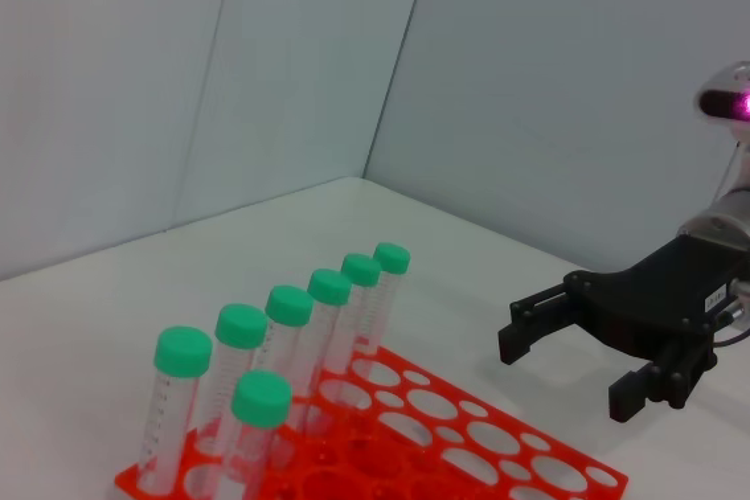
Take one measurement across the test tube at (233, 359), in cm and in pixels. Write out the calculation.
Actual span ≈ 6.3 cm
Opposite edges: (209, 454), (247, 304)
Span in the image = sqrt((247 - 209)^2 + (454 - 304)^2) = 155 px
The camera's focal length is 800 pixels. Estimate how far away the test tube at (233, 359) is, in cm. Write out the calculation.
Distance = focal length * actual span / span in the image = 800 * 6.3 / 155 = 32.5 cm
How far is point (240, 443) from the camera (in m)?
0.285
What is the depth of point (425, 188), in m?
1.014
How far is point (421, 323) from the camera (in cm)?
65.4
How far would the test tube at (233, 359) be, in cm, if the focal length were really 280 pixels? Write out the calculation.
Distance = focal length * actual span / span in the image = 280 * 6.3 / 155 = 11.4 cm
